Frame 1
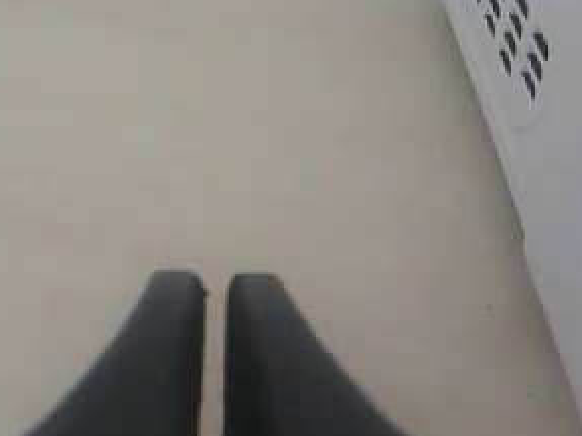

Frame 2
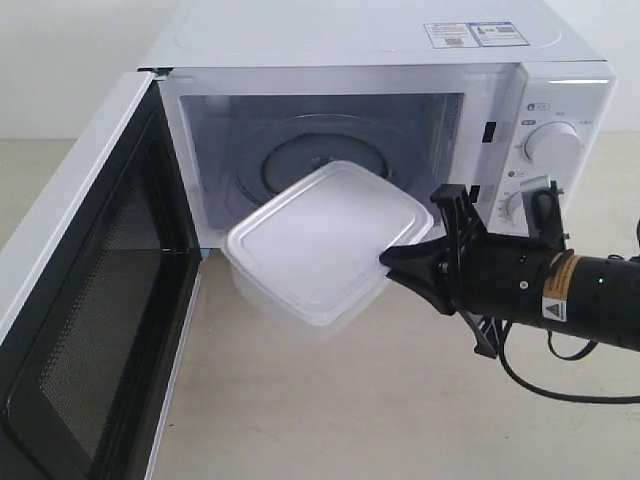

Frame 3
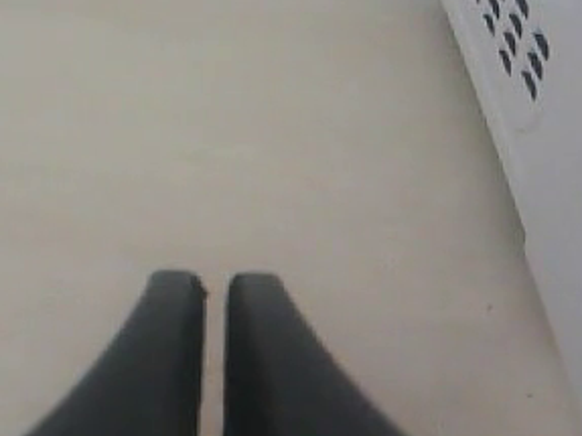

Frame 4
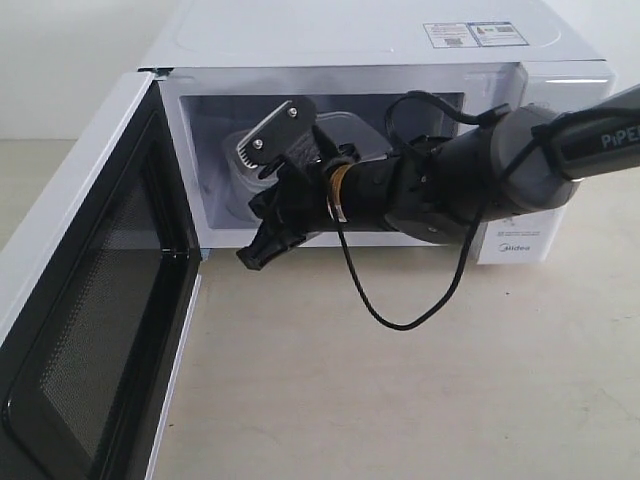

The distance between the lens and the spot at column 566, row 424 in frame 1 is 0.38 m.
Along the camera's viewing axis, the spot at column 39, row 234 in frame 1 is 0.43 m out.
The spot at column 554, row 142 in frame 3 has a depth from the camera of 0.42 m.
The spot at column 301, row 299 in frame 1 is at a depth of 0.42 m.
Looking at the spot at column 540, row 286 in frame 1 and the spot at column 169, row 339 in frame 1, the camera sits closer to the spot at column 169, row 339 in frame 1.
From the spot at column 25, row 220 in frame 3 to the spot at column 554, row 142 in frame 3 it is 0.23 m.
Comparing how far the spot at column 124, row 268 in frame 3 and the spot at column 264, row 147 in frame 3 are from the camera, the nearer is the spot at column 124, row 268 in frame 3.
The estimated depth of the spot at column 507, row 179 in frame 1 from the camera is 0.47 m.
